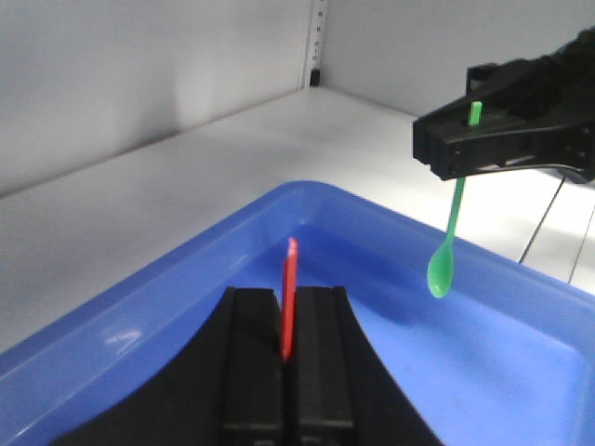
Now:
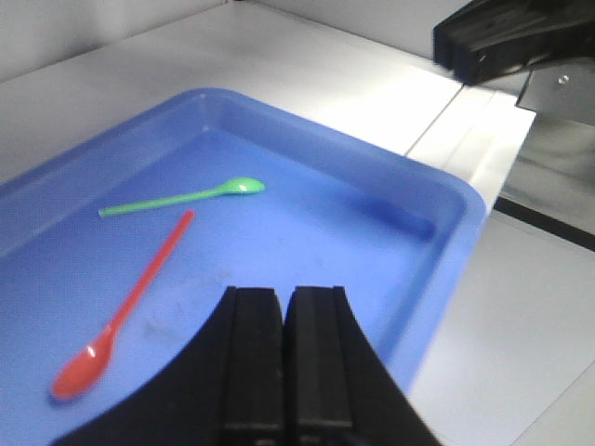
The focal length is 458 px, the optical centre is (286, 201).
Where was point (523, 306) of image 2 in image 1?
out of view
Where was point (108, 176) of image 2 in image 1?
[205, 278]
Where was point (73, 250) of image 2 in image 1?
hidden
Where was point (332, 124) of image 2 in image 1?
[432, 222]
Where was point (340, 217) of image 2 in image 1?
[470, 342]
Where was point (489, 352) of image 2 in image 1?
out of view
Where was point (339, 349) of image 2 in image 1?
on the gripper
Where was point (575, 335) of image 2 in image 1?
out of view
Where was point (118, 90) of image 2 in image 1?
[204, 177]
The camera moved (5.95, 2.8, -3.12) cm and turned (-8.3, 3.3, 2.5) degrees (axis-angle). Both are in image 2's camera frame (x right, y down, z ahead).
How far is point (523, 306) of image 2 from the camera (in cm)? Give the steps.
Same point in image 1: out of view, so can't triangulate
Depth by eye ≈ 103.2 cm
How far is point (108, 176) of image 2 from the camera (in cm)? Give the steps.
Same point in image 1: (205, 278)
Lens distortion: small
Corrected for the turn = (205, 278) rotated by (8.3, -3.3, -2.5) degrees = (181, 215)
Shift in x = 181 - 108 = 73 px
Pixels from centre = 181 - 286 = -105 px
Depth = (focal length * move right - pixels from centre * move ahead) / shift = (458 * 5.95 - (-105) * (-3.12)) / 73 = (2725.1 - 327.6) / 73 = 2397.5 / 73 = 32.8 cm
